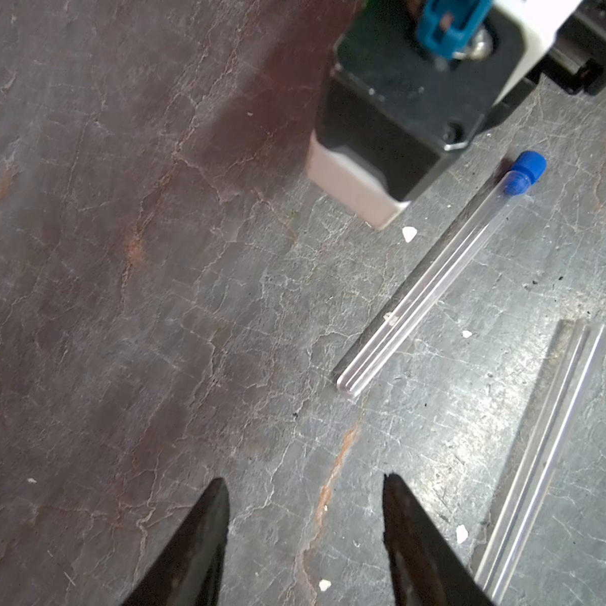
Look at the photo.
Q1. Looking at this photo directly, which side of the picture is the test tube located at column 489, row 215 on, right or left?
A1. Right

Q2. If the gripper must move toward the test tube, should it shift left or right in the camera image?
A2. Right

Q3. If the frame stays fixed, which way must the picture move to put the blue stopper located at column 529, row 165 in the centre, right or left?
A3. Left

Q4. Which direction, right or left, in the camera's frame, would you tell someone to slide the gripper so it sits level with the blue stopper side to side?
A4. Right

